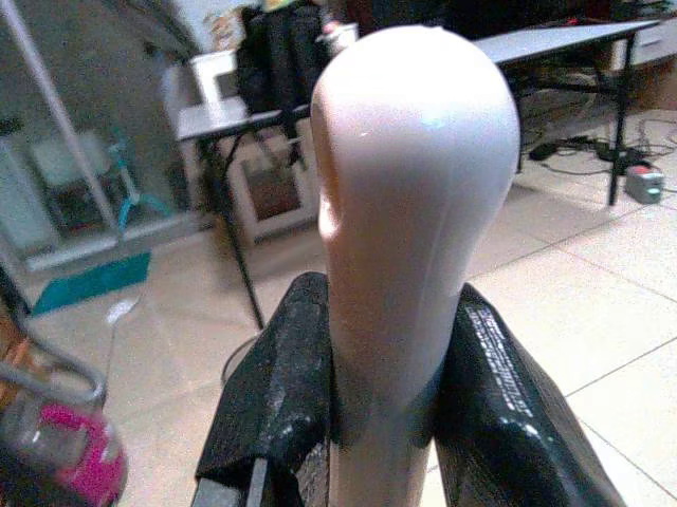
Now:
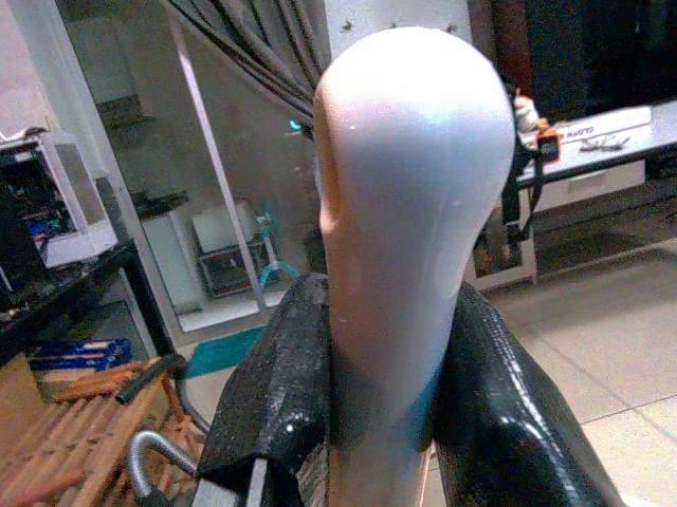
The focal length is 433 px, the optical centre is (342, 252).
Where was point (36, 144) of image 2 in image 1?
out of view
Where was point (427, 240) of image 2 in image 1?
moved
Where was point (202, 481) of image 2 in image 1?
on the gripper
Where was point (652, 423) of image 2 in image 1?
hidden
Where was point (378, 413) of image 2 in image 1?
on the gripper
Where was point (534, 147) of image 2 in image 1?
hidden
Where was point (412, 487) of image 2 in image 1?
on the gripper
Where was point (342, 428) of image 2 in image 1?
on the gripper
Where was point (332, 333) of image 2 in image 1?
on the gripper
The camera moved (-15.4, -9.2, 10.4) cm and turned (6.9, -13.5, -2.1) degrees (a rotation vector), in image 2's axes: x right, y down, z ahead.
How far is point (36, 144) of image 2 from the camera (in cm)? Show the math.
Match in image 1: out of view, so can't triangulate
Depth ≈ 140.0 cm
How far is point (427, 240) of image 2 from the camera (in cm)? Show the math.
Match in image 1: it moved, so can't triangulate
Depth ≈ 5.8 cm
